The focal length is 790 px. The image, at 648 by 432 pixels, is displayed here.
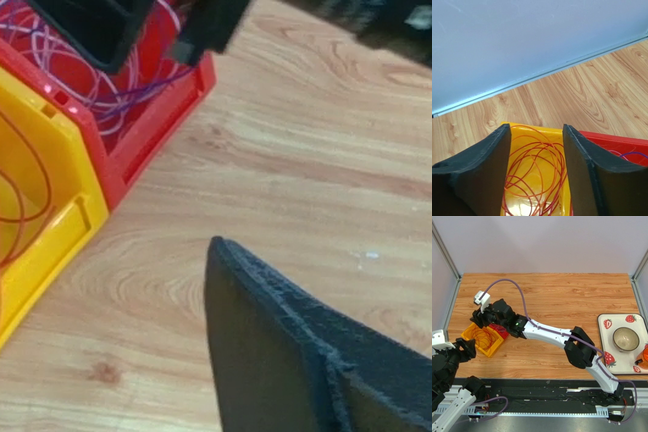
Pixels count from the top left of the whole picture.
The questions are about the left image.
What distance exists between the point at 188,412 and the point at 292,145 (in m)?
0.196

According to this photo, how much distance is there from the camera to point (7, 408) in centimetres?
40.0

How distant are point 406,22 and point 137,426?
28.1cm

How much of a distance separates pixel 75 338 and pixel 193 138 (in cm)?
15.6

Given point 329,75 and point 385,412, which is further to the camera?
point 329,75

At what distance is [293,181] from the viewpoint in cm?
53.5

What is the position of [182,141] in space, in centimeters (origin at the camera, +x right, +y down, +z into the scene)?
(-2.3, -4.7, 50.9)

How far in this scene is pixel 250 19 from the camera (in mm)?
575

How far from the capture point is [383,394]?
3.33 inches

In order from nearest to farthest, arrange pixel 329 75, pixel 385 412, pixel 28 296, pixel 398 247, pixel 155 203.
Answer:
1. pixel 385 412
2. pixel 28 296
3. pixel 155 203
4. pixel 398 247
5. pixel 329 75

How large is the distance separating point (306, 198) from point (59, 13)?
12.60 inches

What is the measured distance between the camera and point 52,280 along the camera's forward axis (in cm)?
40.2

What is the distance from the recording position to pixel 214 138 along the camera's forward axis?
52.1 cm

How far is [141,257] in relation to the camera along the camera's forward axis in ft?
1.529

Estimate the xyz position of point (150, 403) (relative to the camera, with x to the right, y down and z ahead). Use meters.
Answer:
(-0.037, 0.100, 0.435)

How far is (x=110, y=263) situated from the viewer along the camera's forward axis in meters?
0.455

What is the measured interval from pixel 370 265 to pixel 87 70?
21.8 cm

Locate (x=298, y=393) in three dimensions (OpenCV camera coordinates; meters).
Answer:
(0.009, 0.021, 0.099)

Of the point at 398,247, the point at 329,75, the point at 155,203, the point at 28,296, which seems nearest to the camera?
the point at 28,296

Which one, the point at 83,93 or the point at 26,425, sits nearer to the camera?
the point at 26,425

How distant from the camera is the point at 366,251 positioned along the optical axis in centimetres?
53.8

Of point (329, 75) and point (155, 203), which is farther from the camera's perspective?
point (329, 75)

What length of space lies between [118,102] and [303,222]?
14.0cm
